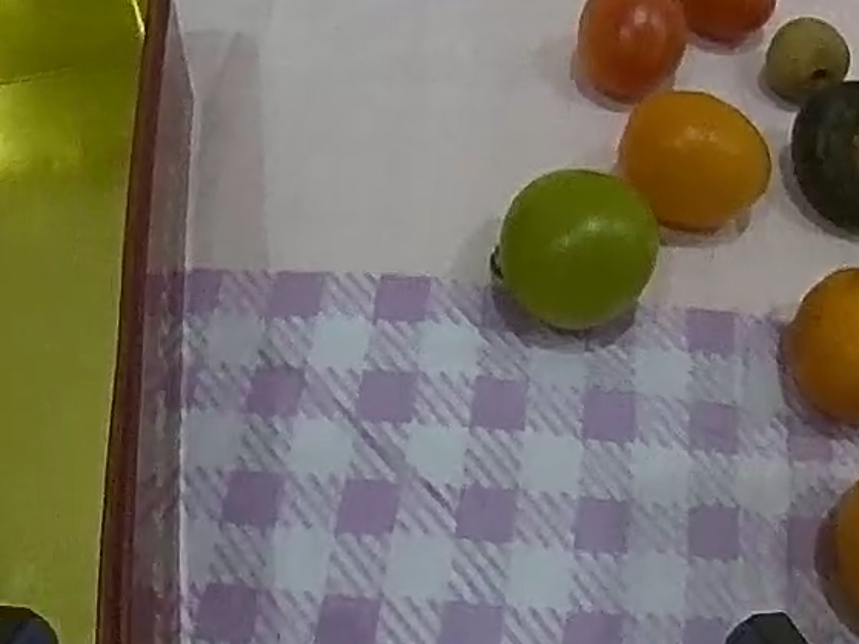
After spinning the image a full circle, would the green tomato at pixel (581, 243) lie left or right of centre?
right
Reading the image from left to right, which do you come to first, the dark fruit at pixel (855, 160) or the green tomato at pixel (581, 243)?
the green tomato
